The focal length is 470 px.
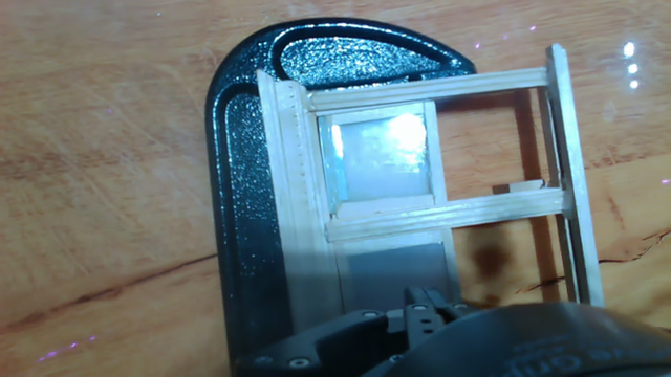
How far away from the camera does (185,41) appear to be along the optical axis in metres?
0.252

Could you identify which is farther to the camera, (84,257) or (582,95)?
(582,95)

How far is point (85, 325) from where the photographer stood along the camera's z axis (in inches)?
9.67

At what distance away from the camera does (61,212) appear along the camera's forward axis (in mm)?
245

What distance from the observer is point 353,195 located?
23.6 cm

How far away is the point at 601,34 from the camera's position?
272 mm

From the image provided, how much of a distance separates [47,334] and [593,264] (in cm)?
27.3

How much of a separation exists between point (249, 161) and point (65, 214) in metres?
0.100

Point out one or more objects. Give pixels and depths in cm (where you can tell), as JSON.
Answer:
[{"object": "sliding window", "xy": [299, 209]}, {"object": "black C-clamp", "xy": [236, 209], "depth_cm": 23.8}]

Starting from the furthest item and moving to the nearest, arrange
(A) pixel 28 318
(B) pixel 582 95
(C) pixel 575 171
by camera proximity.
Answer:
1. (B) pixel 582 95
2. (A) pixel 28 318
3. (C) pixel 575 171

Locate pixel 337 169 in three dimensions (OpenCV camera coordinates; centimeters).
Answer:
(-0.3, -1.1, 23.5)

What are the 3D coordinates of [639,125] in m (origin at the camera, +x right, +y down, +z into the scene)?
(0.170, -0.037, 0.273)

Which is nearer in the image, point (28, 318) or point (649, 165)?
point (28, 318)

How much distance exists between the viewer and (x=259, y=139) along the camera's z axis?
0.239m

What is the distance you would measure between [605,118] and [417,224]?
133 mm

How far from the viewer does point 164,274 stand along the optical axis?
0.818ft

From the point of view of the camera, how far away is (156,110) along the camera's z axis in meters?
0.250

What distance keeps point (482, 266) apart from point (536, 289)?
3.3cm
